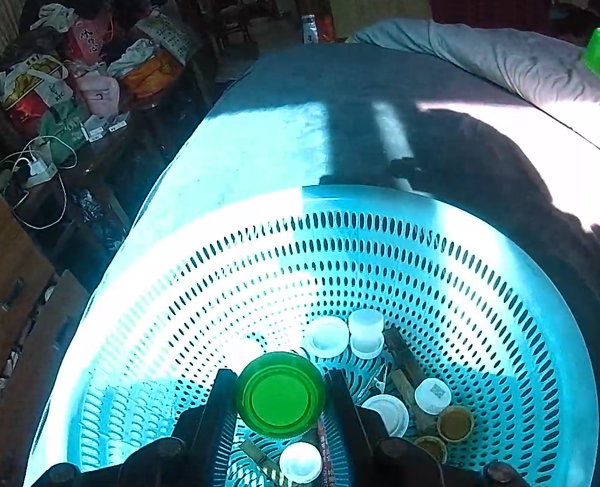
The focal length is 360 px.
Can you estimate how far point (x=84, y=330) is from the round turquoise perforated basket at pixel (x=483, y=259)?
Close to 30 cm.
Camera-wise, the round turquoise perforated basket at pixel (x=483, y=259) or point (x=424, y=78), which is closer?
Pretty sure it's the round turquoise perforated basket at pixel (x=483, y=259).
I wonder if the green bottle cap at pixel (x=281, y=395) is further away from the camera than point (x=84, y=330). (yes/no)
no
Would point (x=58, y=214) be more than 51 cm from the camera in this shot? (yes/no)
yes
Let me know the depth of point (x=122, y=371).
24 cm from the camera.
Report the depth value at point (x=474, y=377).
Point (x=474, y=377) sits about 25 cm away.
